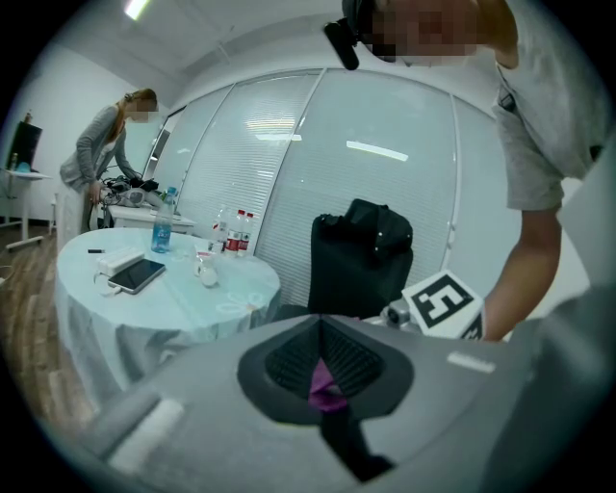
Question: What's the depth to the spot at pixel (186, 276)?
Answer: 32.1 centimeters

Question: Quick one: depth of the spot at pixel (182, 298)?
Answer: 23.8 centimeters

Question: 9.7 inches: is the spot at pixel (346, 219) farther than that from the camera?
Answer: yes

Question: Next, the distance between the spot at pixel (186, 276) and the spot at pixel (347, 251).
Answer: 57.7 centimeters

